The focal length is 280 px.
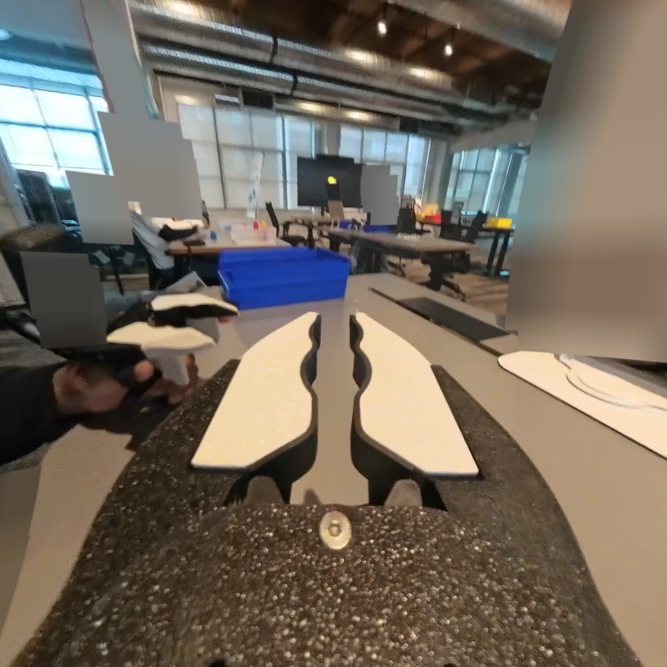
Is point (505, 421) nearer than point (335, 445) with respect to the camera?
No

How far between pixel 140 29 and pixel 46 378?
5099 millimetres

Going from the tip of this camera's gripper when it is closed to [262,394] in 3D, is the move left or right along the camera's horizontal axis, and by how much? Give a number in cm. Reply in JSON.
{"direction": "left", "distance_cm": 2.0}

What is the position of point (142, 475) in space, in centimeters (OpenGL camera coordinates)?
(-4.1, -3.0, -6.0)

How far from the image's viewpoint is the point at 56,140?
419.1 centimetres

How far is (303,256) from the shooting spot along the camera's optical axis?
83.4 centimetres

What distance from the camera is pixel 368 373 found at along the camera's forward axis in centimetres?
8.8

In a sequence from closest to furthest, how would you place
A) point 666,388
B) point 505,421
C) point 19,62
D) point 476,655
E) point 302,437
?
point 476,655, point 302,437, point 505,421, point 666,388, point 19,62

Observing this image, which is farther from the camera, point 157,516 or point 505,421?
point 505,421

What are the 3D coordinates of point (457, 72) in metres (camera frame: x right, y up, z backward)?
(2.103, 4.438, -4.751)

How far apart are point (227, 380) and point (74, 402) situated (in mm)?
312

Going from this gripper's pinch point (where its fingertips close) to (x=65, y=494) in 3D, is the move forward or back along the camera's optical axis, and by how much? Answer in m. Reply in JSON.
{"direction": "forward", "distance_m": 0.085}

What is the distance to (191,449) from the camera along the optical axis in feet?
0.21

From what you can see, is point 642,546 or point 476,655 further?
point 642,546

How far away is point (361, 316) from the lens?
4.65 inches

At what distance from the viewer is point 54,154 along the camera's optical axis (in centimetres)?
422.7

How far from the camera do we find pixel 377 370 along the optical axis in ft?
0.29

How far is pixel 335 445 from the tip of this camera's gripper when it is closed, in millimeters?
187

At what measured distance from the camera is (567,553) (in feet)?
0.16

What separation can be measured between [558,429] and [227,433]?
0.38 meters

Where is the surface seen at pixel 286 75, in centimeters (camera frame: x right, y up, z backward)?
(-74.4, 410.1, -445.6)

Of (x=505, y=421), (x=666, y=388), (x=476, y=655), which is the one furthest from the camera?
(x=666, y=388)

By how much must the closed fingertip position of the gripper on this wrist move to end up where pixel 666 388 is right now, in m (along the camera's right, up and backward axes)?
(0.460, -0.087, -0.244)

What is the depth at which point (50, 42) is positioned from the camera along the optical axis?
10.157 feet

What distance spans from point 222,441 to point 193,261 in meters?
2.04

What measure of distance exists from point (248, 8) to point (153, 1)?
1.10 metres

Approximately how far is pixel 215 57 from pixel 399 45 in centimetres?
268.9
